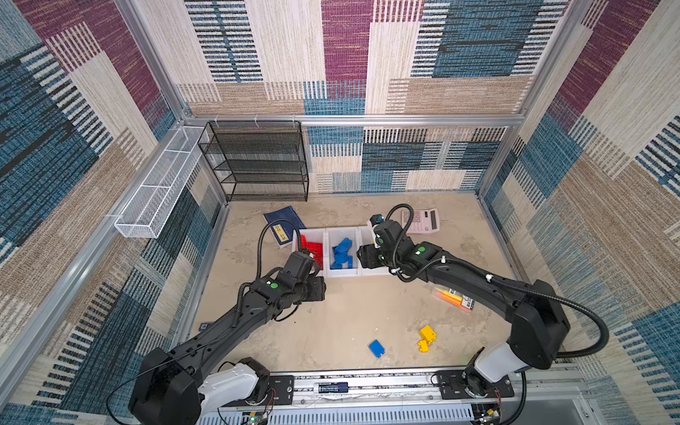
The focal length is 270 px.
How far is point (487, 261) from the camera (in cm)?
100.8
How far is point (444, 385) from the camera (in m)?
0.75
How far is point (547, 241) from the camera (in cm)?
87.8
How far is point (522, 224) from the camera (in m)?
1.00
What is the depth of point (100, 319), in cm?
63.1
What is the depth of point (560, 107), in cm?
80.5
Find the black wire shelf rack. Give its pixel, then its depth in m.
(253, 160), 1.114 m
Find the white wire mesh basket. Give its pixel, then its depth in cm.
(143, 216), 71.0 cm
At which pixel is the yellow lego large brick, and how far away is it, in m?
(429, 335), 0.815 m
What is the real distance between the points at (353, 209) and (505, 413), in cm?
82.3
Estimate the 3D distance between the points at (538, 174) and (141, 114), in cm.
125.1
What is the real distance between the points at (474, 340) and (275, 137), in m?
0.98
